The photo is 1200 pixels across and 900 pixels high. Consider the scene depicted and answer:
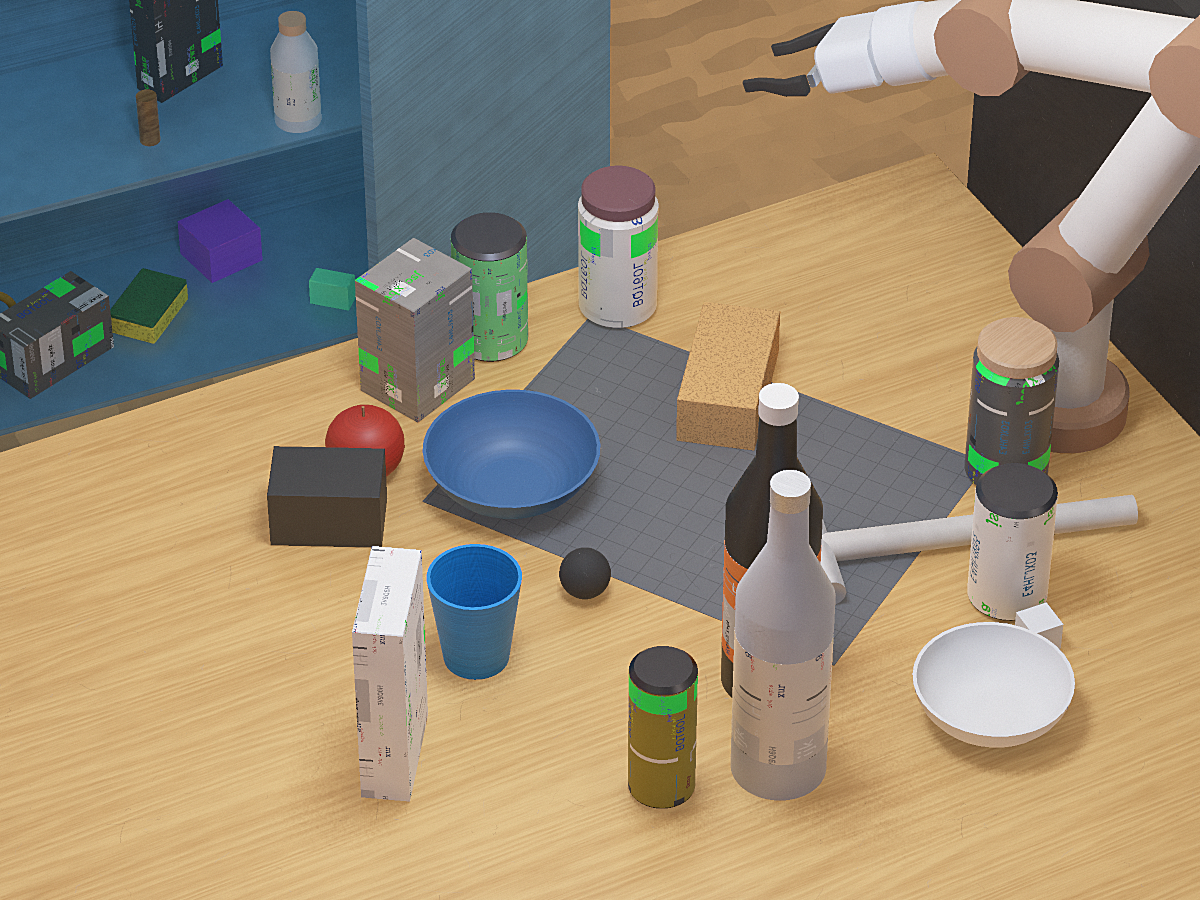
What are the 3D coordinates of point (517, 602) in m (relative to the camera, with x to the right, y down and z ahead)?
(-0.066, 0.122, 3.239)

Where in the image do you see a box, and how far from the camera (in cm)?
(327, 496), 335.1 cm

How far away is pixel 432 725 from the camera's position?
323.4cm

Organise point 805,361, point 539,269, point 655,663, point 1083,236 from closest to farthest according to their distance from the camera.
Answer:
point 655,663 → point 1083,236 → point 805,361 → point 539,269

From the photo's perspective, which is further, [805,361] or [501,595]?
[805,361]

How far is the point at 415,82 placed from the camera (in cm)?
423.6

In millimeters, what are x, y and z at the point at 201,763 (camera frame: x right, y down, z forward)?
(-315, 248, 3202)

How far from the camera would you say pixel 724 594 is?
3.203 metres

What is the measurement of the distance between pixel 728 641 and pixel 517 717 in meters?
0.180

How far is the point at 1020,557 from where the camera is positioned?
128.77 inches

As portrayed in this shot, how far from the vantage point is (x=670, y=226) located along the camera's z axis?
4.855 metres

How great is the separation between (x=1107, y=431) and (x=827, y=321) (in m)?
0.288

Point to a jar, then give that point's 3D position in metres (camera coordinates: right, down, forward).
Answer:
[1011,396], at (0.341, -0.044, 3.355)

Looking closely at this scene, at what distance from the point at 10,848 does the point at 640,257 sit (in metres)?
0.800

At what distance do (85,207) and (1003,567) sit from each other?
5.796 feet

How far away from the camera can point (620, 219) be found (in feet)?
11.531

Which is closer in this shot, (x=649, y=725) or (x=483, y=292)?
(x=649, y=725)

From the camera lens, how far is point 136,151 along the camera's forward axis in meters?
4.464

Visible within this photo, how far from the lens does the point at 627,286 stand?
140.25 inches
